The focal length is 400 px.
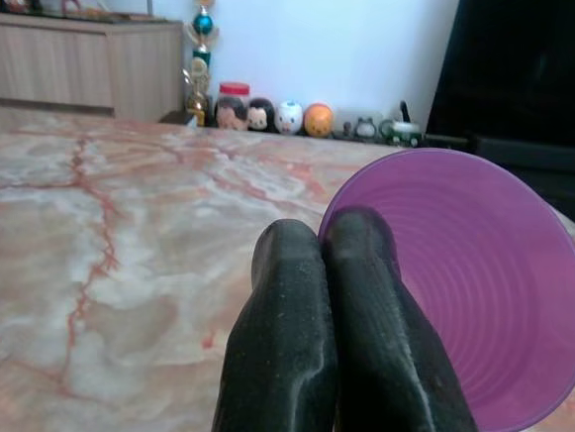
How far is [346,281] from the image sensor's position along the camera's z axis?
0.073 m

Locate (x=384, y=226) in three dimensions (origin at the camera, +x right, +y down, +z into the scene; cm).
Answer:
(2.4, 0.3, 9.8)

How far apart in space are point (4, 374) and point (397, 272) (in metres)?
0.275

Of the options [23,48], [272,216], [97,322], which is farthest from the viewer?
[23,48]

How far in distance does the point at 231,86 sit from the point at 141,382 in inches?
46.23

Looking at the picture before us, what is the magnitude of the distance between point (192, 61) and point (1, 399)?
1305 millimetres

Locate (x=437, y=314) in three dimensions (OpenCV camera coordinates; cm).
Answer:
(5.3, 3.5, 14.1)

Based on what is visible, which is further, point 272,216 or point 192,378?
point 272,216

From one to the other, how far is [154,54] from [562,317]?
1208 mm

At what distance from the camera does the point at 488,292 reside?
0.428 feet

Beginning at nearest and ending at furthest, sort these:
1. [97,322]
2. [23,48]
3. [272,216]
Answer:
[97,322] < [272,216] < [23,48]

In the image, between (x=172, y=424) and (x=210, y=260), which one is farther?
(x=210, y=260)

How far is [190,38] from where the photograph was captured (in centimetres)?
139.2

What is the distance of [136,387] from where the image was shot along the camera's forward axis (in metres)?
0.248

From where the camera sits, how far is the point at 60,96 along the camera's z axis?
91.3 centimetres

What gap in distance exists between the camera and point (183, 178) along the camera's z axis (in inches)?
22.23

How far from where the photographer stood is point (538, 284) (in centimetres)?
11.7

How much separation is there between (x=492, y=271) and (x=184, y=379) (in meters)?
0.204

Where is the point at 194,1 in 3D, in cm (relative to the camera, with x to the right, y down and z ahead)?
(-31.6, -72.5, 135.0)

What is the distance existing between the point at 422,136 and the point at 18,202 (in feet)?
4.296

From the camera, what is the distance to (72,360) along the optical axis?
26.3 cm

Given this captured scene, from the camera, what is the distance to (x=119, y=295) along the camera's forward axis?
32.5cm

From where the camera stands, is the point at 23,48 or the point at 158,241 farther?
the point at 23,48
